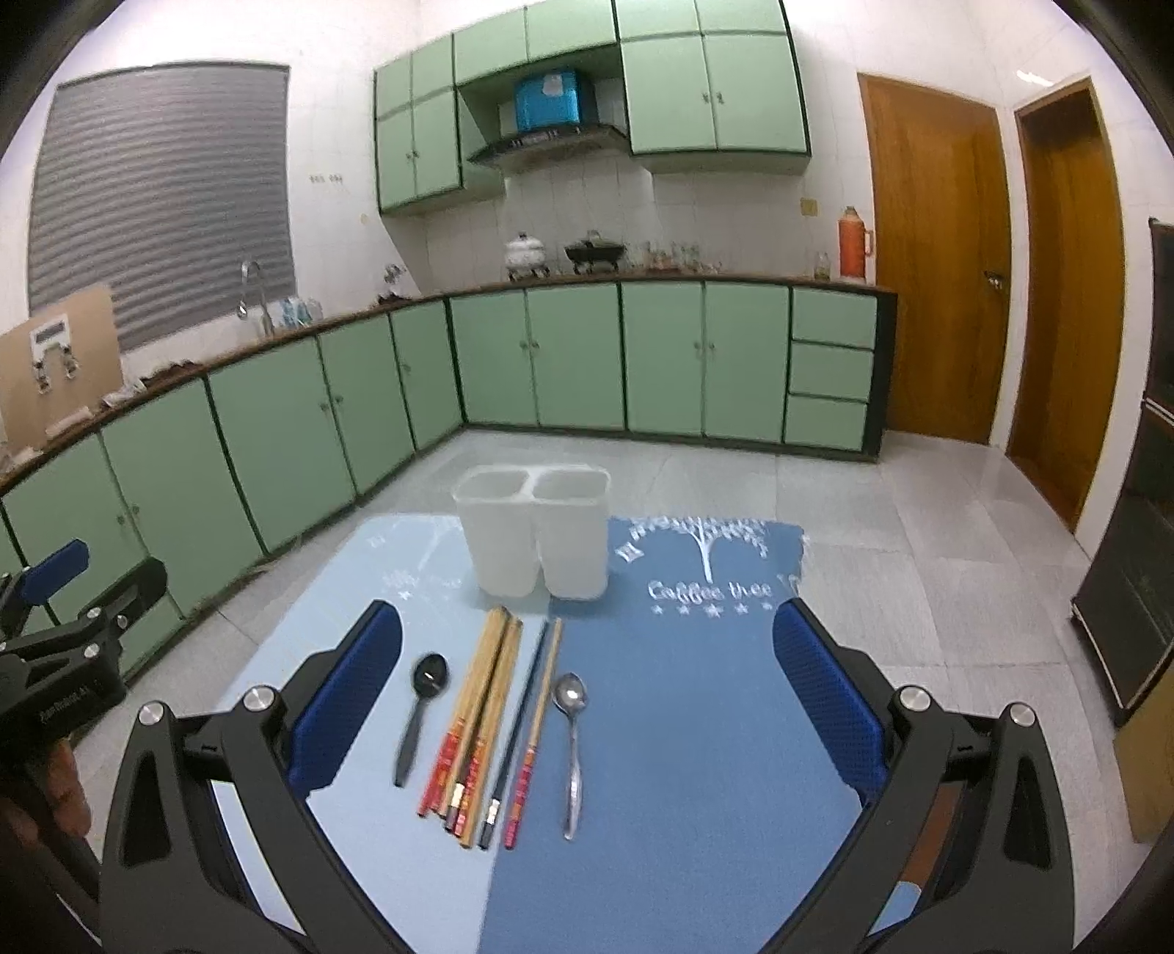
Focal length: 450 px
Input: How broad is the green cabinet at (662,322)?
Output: 34.3 cm
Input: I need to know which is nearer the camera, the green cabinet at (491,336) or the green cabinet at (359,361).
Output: The green cabinet at (359,361)
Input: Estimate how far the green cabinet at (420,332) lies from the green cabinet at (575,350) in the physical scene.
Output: 77.0 cm
